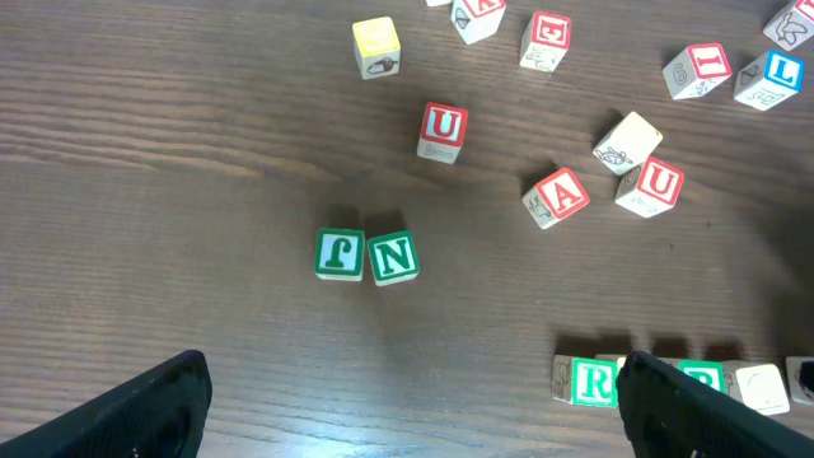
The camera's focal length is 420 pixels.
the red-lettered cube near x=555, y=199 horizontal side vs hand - Right
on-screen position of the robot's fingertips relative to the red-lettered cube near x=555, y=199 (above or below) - Below
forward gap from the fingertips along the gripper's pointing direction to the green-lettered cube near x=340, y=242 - 0.166 m
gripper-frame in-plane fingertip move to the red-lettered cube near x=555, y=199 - 0.101 m right, 0.034 m down
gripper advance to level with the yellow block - 0.265 m
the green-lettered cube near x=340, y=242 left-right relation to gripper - Left
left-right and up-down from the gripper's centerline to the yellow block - 0.026 m left, 0.069 m up
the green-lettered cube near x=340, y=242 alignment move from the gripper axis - 0.044 m left, 0.053 m down
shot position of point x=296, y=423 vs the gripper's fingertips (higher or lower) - Lower
